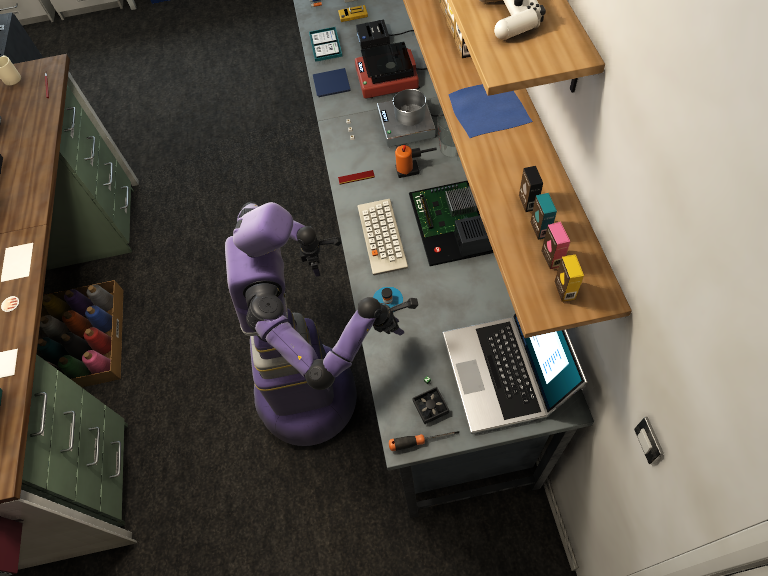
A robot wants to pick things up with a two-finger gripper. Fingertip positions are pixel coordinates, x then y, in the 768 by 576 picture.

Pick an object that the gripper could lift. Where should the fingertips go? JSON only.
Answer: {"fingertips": [[557, 263], [585, 283]]}

